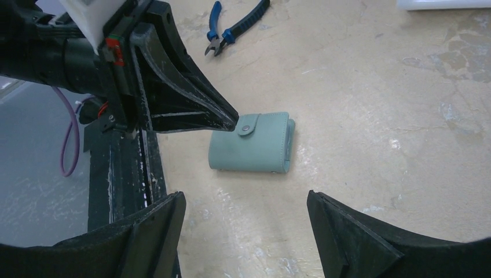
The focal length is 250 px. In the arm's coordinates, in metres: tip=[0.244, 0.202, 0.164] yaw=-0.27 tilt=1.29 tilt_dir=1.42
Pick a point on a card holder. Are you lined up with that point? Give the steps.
Card holder: pixel (251, 149)
Going straight down, the gripper lands at: (301, 242)
Gap right in the image: about -0.043 m
Gap up in the image: about 0.107 m
Image right, in the arm's axes = (cos(yaw), sin(yaw)) = (cos(-0.27), sin(-0.27)) = (0.964, -0.267)
Image up, in the arm's axes = (-sin(yaw), cos(yaw)) = (0.267, 0.964)
Move = gap right * image right + gap up * image up = -0.043 * (0.964, -0.267) + 0.107 * (0.267, 0.964) = (-0.013, 0.115) m
Goal = tip + move = (0.244, 0.202) + (-0.013, 0.115) = (0.231, 0.317) m
Length of the move = sqrt((-0.013)^2 + 0.115^2) = 0.116 m
Lined up (within 0.02 m)? 0.116 >= 0.02, so no
